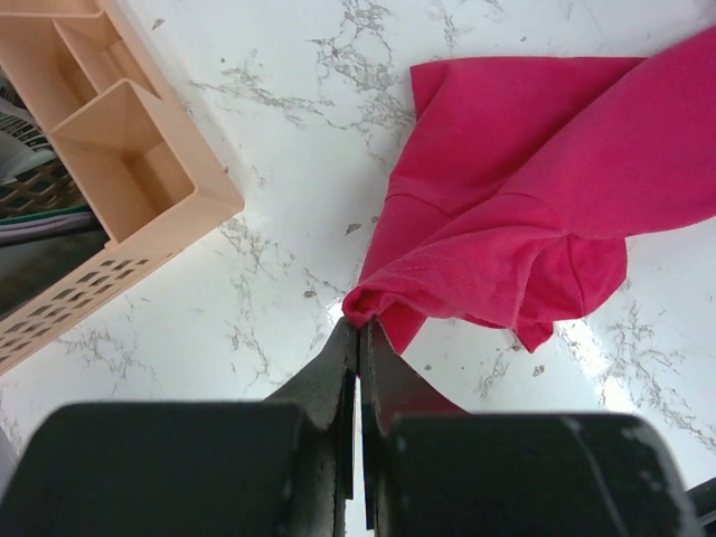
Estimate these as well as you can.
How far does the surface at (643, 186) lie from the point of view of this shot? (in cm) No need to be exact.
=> 29 cm.
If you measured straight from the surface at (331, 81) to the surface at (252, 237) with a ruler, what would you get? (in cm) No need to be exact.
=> 14 cm.
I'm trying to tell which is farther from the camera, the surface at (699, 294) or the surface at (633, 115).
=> The surface at (699, 294).
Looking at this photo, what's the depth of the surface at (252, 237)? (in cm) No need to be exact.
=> 35 cm.
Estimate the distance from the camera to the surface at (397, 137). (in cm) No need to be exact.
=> 34 cm.
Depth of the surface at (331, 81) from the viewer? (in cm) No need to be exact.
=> 34 cm.
